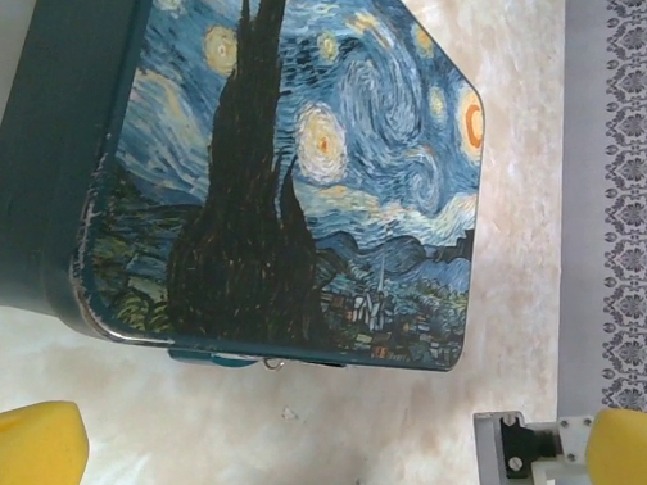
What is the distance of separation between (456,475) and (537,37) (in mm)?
466

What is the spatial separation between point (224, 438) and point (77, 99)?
15.4cm

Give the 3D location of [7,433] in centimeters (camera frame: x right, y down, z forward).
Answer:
(-4.9, 2.9, 7.8)

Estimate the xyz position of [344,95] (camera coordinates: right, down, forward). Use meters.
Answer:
(0.007, -0.045, 0.154)

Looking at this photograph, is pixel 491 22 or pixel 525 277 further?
pixel 525 277

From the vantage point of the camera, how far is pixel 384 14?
0.17 metres

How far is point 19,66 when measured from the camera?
151 mm

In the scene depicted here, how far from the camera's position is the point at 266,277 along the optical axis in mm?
129

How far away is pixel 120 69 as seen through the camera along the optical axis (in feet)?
0.33

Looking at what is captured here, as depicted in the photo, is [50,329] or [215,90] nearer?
[215,90]

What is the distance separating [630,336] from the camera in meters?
0.64

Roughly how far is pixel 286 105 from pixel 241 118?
1.7 centimetres

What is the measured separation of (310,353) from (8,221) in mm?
83

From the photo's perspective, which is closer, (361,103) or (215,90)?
(215,90)

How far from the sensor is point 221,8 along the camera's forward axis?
117mm

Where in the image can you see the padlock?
(224, 356)

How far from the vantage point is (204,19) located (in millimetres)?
114

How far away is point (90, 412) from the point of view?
0.17m
